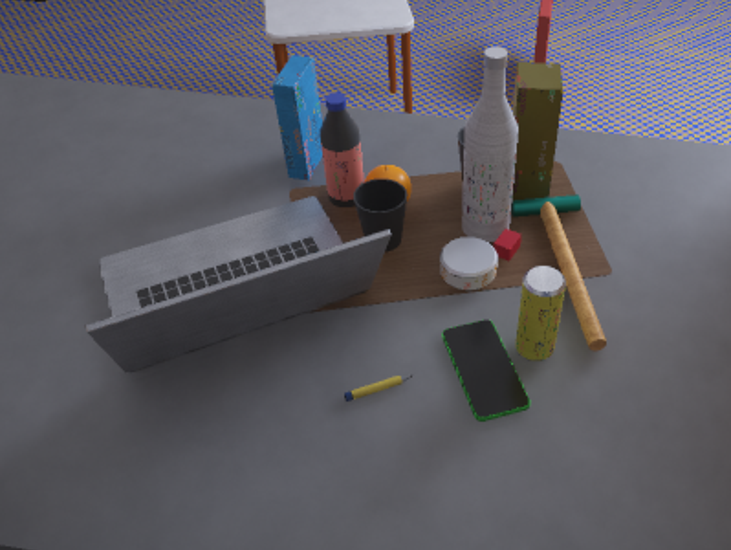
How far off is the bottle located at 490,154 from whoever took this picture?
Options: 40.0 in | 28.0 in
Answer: 40.0 in
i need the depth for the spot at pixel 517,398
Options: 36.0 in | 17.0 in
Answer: 36.0 in
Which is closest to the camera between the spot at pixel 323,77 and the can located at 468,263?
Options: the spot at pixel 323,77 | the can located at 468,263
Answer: the can located at 468,263
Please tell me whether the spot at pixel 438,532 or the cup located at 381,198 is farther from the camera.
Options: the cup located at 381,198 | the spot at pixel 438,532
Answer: the cup located at 381,198
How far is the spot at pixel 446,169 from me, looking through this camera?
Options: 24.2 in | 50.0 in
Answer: 50.0 in
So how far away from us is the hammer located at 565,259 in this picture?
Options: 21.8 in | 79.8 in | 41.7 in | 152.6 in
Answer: 41.7 in
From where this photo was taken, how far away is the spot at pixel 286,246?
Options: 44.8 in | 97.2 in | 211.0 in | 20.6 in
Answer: 44.8 in
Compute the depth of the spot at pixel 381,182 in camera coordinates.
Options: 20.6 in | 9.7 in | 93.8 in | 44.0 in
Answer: 44.0 in
